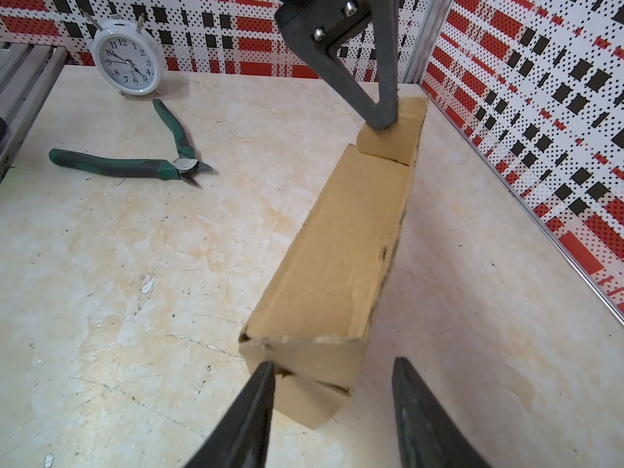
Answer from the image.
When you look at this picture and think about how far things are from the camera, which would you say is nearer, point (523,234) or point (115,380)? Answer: point (115,380)
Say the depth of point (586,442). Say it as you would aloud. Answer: two hundred thirty-six millimetres
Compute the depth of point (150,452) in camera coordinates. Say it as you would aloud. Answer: two hundred five millimetres
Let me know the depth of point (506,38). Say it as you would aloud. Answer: four hundred fifty-four millimetres
